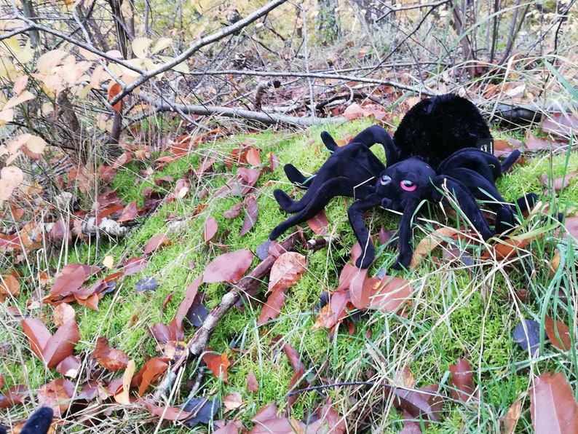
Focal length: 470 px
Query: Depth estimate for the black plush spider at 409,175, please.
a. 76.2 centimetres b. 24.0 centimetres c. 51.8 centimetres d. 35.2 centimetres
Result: c
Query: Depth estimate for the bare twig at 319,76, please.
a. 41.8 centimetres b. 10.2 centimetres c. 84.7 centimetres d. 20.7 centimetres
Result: c
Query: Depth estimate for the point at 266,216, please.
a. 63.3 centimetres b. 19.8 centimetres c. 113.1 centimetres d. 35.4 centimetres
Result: a
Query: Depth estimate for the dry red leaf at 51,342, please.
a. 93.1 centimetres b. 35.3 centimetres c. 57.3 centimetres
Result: c
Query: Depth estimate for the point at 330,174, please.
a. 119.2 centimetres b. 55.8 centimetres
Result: b
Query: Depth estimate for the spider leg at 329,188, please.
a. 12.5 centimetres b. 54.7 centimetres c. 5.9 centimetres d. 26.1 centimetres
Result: b
